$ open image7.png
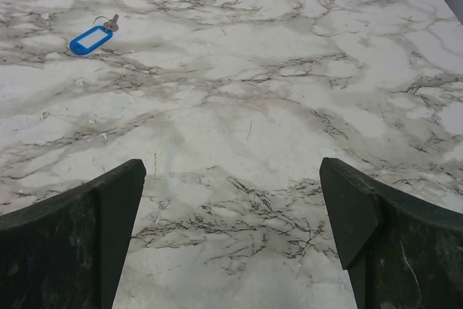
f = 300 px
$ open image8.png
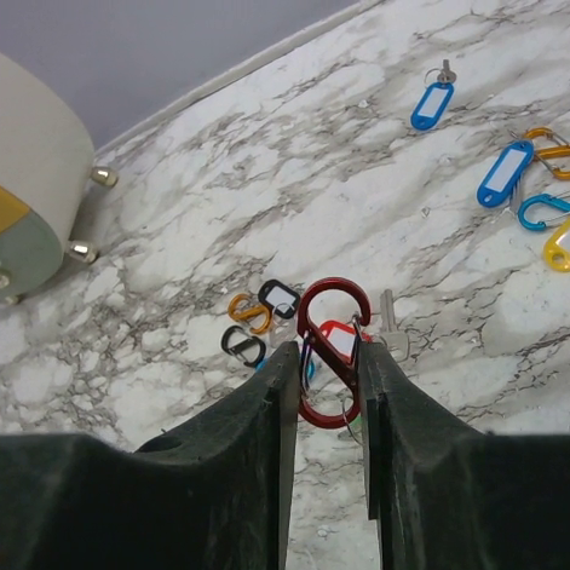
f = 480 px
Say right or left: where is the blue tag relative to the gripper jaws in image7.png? Left
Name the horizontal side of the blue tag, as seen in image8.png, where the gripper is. Left
